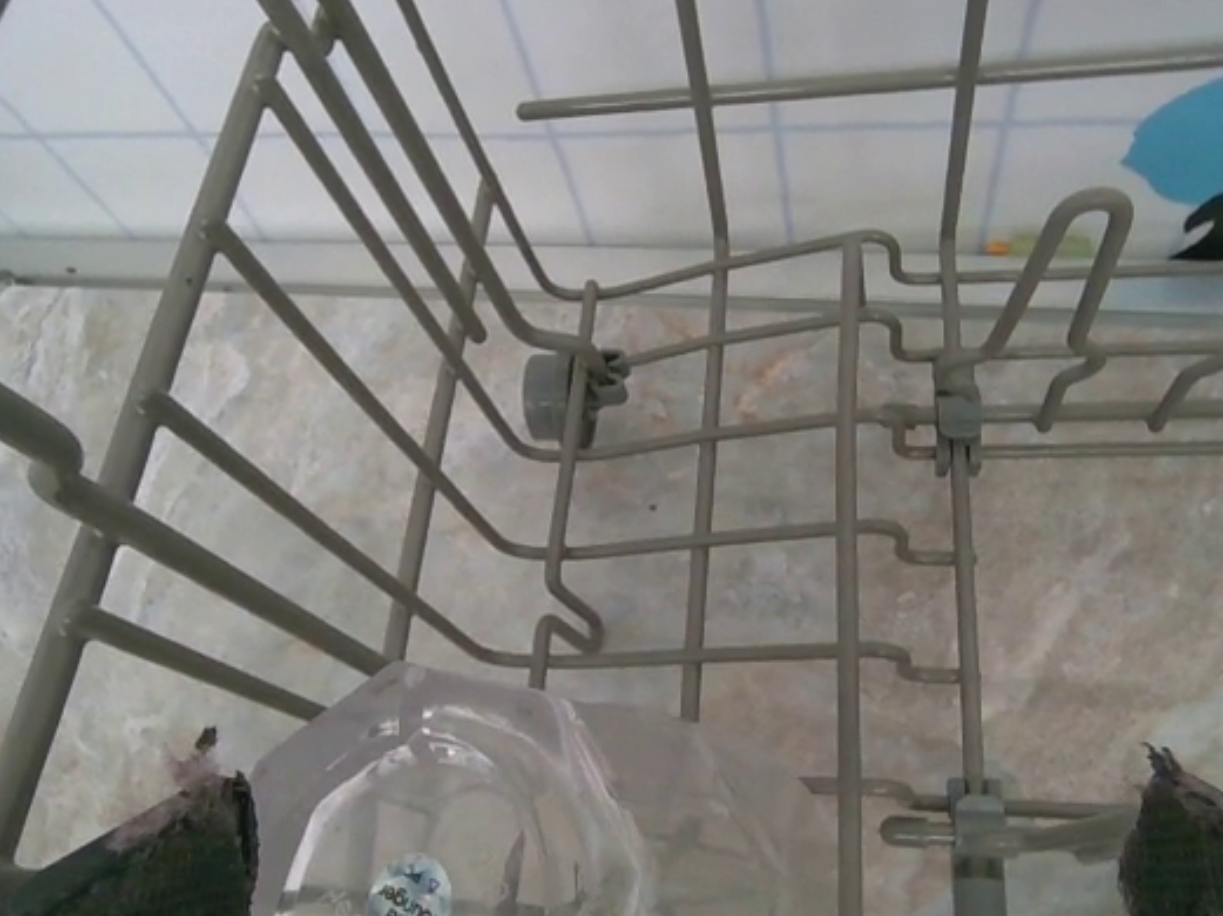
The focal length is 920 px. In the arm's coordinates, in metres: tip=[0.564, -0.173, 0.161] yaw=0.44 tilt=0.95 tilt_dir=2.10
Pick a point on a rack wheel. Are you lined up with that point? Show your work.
Rack wheel: pixel (548, 372)
Spot straight below the gripper: (770, 912)
Error right in the image ≈ -0.055 m
Error up in the image ≈ 0.143 m
Image right, in the arm's axes = (cos(yaw), sin(yaw)) = (cos(0.44), sin(0.44)) = (0.905, 0.426)
Image up, in the arm's axes = (-sin(yaw), cos(yaw)) = (-0.426, 0.905)
Move = error right · image right + error up · image up = -0.055 · (0.905, 0.426) + 0.143 · (-0.426, 0.905) = (-0.111, 0.106) m
Target = tip + move = (0.564, -0.173) + (-0.111, 0.106) = (0.453, -0.067) m
Distance to move = √((-0.111)² + 0.106²) = 0.153 m
Lined up (within 0.02 m)? 0.153 ≥ 0.02, so no
